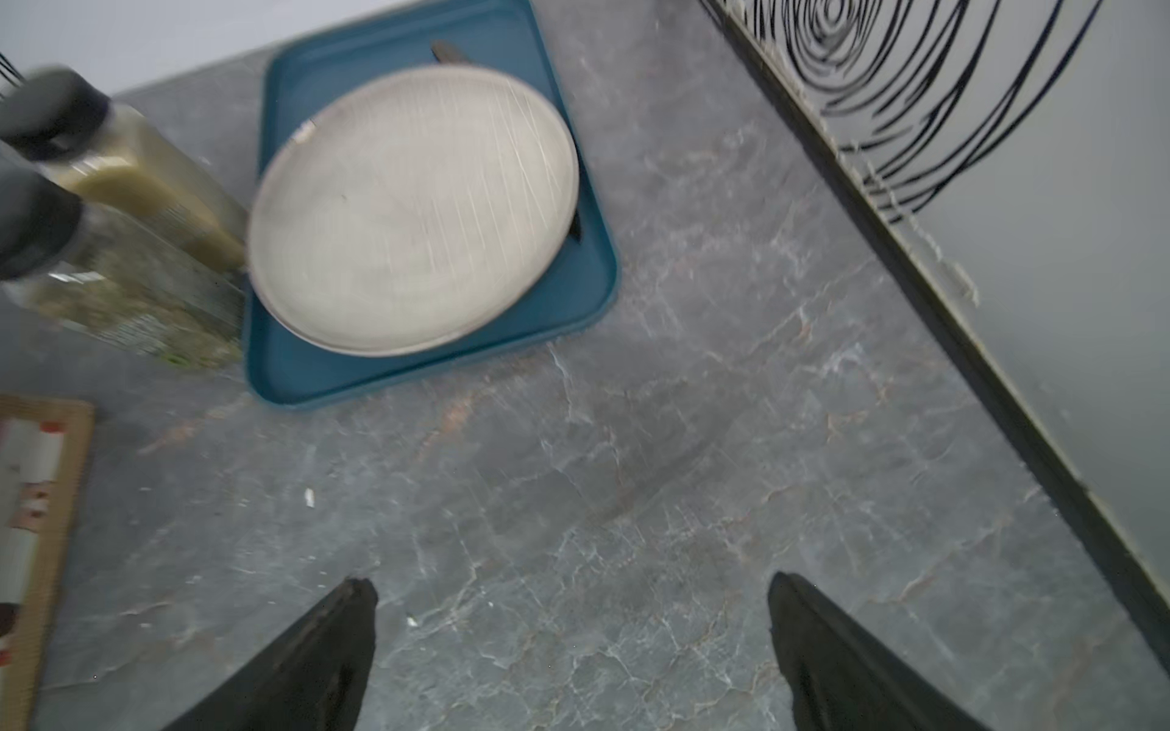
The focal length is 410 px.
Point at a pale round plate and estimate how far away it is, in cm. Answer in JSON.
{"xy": [416, 199], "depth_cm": 26.7}
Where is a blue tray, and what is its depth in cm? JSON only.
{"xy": [298, 376], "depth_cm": 23.6}
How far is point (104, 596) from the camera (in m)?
0.208
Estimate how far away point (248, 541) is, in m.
0.211
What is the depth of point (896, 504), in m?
0.191
